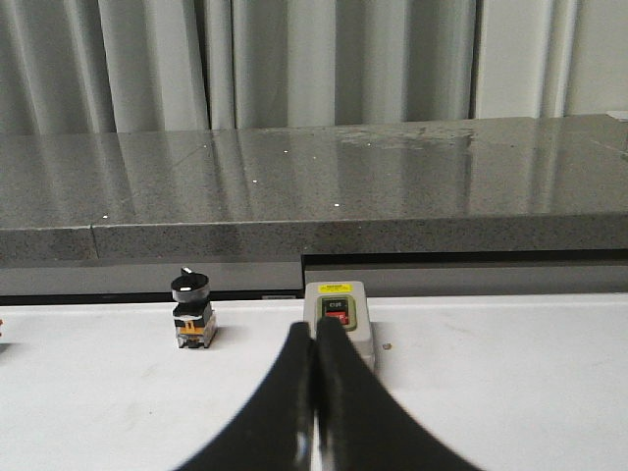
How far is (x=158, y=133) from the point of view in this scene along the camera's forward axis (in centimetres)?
107.2

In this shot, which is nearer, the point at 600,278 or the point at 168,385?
the point at 168,385

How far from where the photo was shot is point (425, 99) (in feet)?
3.59

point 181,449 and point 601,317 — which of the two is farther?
point 601,317

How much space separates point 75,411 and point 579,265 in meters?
0.51

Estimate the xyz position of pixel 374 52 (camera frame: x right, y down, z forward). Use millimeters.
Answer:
(140, -379, 1073)

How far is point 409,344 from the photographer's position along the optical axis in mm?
459

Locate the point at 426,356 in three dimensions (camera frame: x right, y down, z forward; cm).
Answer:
(10.5, 12.1, 44.2)

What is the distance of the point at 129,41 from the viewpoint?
1048 mm

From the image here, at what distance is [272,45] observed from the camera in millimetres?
1069

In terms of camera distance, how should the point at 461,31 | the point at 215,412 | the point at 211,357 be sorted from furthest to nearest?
1. the point at 461,31
2. the point at 211,357
3. the point at 215,412

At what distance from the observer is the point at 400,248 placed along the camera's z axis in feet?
1.69

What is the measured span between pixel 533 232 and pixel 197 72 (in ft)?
2.64

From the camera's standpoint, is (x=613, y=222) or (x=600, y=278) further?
(x=600, y=278)

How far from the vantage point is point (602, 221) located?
19.37 inches

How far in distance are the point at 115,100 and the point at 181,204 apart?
0.62m

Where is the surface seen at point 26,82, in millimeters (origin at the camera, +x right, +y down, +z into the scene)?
(-635, -315, 1087)

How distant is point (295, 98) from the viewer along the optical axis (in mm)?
1113

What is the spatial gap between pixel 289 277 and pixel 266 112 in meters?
0.65

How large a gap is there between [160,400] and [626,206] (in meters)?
0.49

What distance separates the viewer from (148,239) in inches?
20.65

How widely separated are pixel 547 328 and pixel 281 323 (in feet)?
0.86

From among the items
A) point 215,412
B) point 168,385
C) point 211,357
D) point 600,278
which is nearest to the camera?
point 215,412
